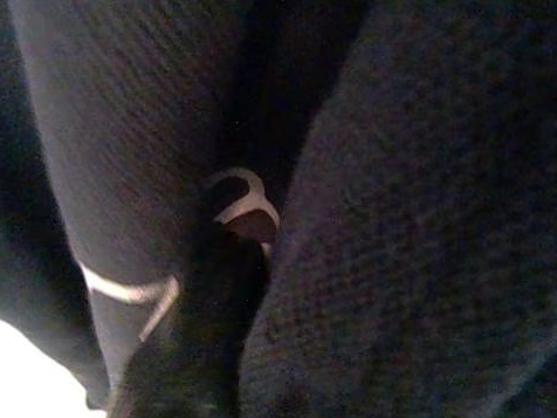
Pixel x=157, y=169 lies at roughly 68 millimeters from the camera.
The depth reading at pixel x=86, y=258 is 81 millimeters.
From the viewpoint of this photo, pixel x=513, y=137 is 64 millimeters away.
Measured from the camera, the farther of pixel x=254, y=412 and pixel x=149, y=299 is pixel x=149, y=299.
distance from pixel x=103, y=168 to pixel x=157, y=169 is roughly 8 millimeters
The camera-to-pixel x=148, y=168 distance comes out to 67 millimeters.
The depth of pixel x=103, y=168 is 68 millimeters.
